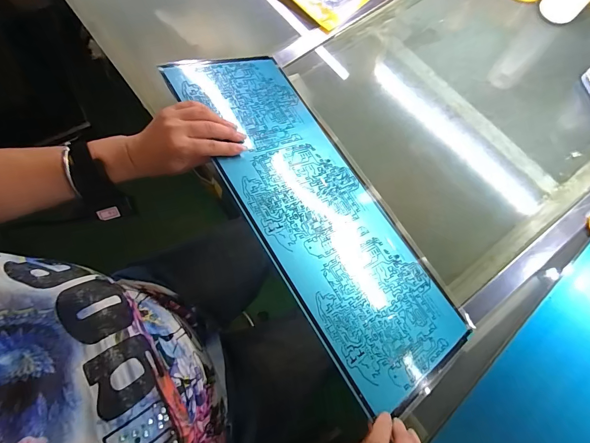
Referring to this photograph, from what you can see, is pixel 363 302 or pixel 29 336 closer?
pixel 29 336

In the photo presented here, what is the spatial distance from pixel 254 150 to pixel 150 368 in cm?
30.2

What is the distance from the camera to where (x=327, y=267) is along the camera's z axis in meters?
0.415

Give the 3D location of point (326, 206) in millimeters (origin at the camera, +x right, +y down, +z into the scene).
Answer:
(44, -20, 466)

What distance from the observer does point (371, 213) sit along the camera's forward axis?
0.492m

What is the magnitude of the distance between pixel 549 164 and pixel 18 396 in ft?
2.263

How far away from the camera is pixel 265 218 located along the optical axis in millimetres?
416

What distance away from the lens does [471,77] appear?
589mm

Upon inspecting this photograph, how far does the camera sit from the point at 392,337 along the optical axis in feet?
1.317

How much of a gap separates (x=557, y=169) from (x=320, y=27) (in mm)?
461

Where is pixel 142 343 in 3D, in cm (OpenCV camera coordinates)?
(-11.7, 9.4, 25.8)

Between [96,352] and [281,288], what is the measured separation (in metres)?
0.507

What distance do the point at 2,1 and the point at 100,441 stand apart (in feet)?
4.747

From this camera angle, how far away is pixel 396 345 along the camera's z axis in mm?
399

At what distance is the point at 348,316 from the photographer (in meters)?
0.392

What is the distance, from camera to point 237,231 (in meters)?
0.644

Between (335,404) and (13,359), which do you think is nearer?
(13,359)

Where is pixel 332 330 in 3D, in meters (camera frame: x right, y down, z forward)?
(0.042, 0.122, 0.377)

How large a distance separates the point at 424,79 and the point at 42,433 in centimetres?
64.8

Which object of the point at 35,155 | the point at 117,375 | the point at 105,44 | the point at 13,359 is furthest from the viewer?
the point at 105,44

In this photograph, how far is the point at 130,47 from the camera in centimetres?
61.0

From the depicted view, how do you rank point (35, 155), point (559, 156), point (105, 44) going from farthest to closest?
point (105, 44) → point (559, 156) → point (35, 155)

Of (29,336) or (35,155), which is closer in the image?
(29,336)
